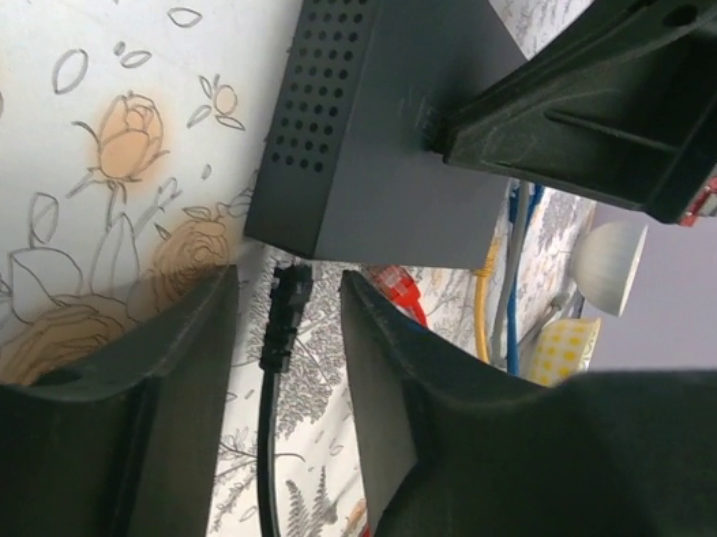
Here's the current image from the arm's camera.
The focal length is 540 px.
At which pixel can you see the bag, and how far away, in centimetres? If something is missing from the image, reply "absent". absent
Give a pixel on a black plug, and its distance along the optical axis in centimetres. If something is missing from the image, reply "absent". (291, 299), 15.3 cm
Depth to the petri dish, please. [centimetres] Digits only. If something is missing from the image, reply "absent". absent
